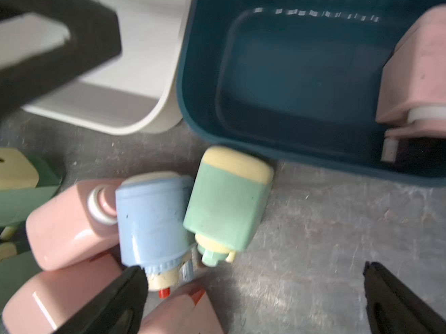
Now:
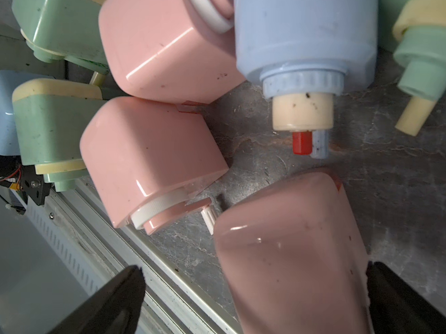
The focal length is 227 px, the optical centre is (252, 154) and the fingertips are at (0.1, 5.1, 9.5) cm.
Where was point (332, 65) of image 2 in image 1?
[168, 259]
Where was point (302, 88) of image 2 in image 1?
[154, 271]
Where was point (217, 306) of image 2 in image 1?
out of view
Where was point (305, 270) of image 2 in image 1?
out of view
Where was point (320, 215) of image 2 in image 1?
out of view
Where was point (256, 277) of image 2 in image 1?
out of view
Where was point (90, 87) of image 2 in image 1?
[4, 248]
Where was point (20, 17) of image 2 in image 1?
out of view
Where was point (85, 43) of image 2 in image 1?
[2, 216]
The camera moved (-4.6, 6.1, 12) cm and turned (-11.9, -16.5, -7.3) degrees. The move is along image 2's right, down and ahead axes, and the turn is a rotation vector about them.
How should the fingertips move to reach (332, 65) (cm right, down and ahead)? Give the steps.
Match in image 1: (168, 259)
Lens distortion: small, but non-square pixels can throw off triangulation
Estimated depth ~ 7.9 cm
Right of the camera ~ 2.8 cm
Down from the camera ~ -2.9 cm
From the fingertips = (right, down, depth) - fingertips = (2.8, -2.9, 7.9) - (0.1, 5.1, 9.5) = (2.7, -8.0, -1.6) cm
Between the fingers? no
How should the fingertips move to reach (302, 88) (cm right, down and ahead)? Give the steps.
Match in image 1: (154, 271)
Lens distortion: small, but non-square pixels can throw off triangulation
Estimated depth ~ 8.2 cm
Right of the camera ~ 1.8 cm
Down from the camera ~ -2.2 cm
From the fingertips = (right, down, depth) - fingertips = (1.8, -2.2, 8.2) - (0.1, 5.1, 9.5) = (1.7, -7.3, -1.3) cm
Between the fingers? no
